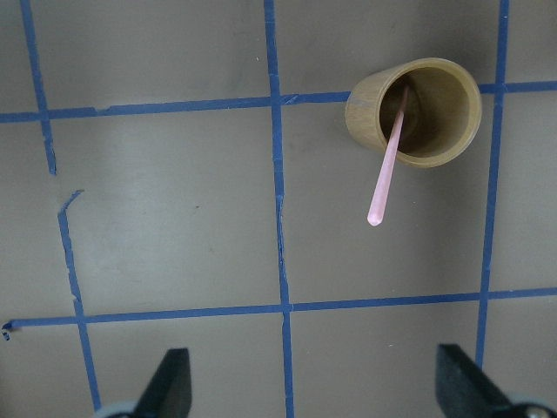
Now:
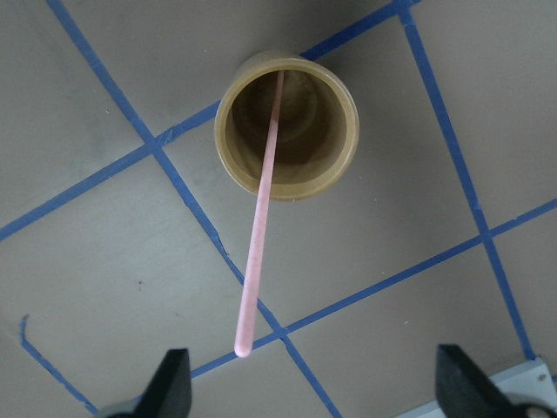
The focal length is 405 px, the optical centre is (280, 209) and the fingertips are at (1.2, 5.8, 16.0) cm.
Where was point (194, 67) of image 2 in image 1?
[338, 59]
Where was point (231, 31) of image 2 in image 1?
[378, 48]
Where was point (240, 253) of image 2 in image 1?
[291, 221]
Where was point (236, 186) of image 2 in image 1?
[319, 165]
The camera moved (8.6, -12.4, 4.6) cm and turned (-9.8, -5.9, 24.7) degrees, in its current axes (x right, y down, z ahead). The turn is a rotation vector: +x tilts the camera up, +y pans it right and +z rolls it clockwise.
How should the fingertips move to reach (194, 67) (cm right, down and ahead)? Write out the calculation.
In image 1: (338, 59)
Lens distortion: small
Corrected for the turn = (338, 59) rotated by (9.8, 5.9, -24.7) degrees = (296, -48)
Parallax in y = -48 - 67 = -115 px
Pixels from centre = -48 - 209 = -257 px
Depth = (focal length · move down - pixels from centre · move ahead) / parallax = (405 · (-12.4) - (-257) · 4.6) / (-115) = (-5022 - (-1182.2)) / (-115) = -3839.8 / (-115) = 33.4 cm
Right of the camera = (x - centre x) · depth / focal length = (194 - 280) · 33.4 / 405 = -7.1 cm
Down from the camera = (y - centre y) · depth / focal length = (67 - 209) · 33.4 / 405 = -11.7 cm
From the fingertips = (right, down, depth) - fingertips = (-7.1, -11.7, 33.4) - (1.2, 5.8, 16.0) = (-8.3, -17.5, 17.4) cm
Would closing now pinch that exact spot? no
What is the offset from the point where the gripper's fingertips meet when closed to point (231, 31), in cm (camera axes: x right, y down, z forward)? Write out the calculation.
In image 1: (378, 48)
Lens distortion: small
Corrected for the turn = (378, 48) rotated by (9.8, 5.9, -24.7) degrees = (331, -82)
Parallax in y = -82 - 31 = -113 px
Pixels from centre = -82 - 209 = -291 px
Depth = (focal length · move down - pixels from centre · move ahead) / parallax = (405 · (-12.4) - (-291) · 4.6) / (-113) = (-5022 - (-1338.6)) / (-113) = -3683.4 / (-113) = 32.6 cm
Right of the camera = (x - centre x) · depth / focal length = (231 - 280) · 32.6 / 405 = -3.9 cm
Down from the camera = (y - centre y) · depth / focal length = (31 - 209) · 32.6 / 405 = -14.3 cm
From the fingertips = (right, down, depth) - fingertips = (-3.9, -14.3, 32.6) - (1.2, 5.8, 16.0) = (-5.1, -20.1, 16.6) cm
Would closing now pinch that exact spot? no
